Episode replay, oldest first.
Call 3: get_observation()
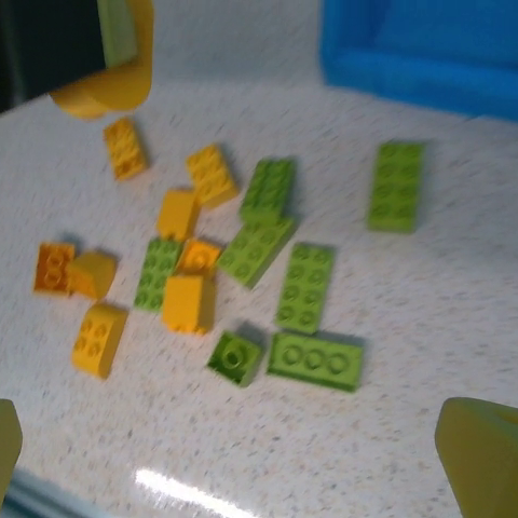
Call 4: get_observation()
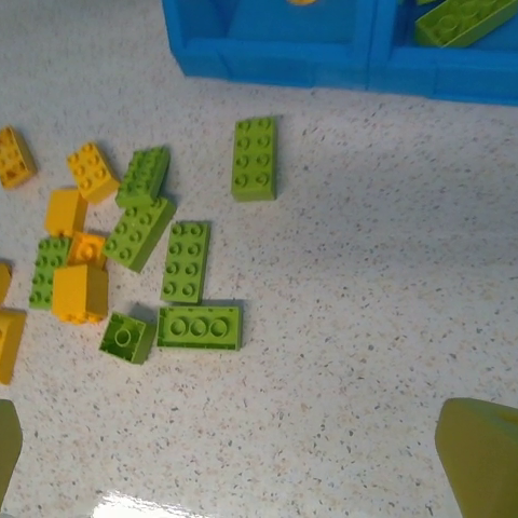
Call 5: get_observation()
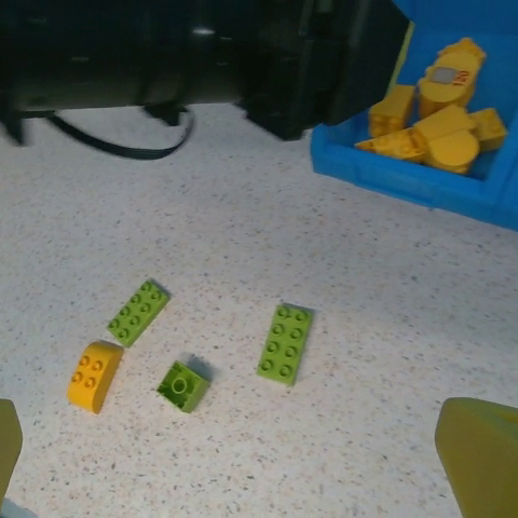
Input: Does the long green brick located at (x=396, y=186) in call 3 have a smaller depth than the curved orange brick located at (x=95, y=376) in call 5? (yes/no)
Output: Yes
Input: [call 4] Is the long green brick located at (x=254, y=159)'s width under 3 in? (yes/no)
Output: Yes
